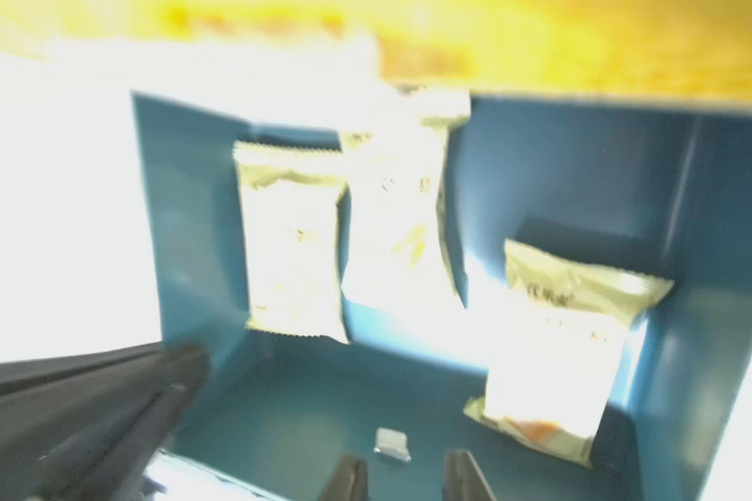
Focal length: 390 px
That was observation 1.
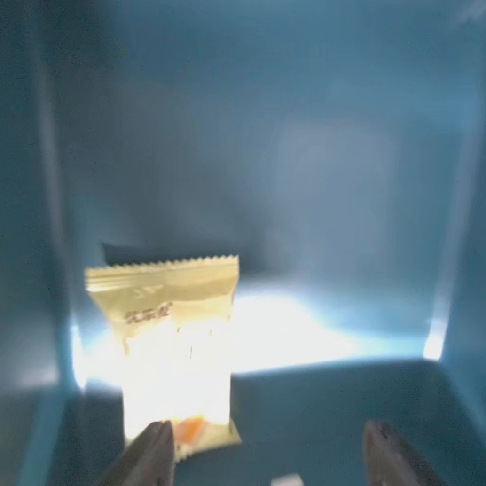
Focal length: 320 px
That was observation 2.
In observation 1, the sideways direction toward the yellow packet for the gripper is right.
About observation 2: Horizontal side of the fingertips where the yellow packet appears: left
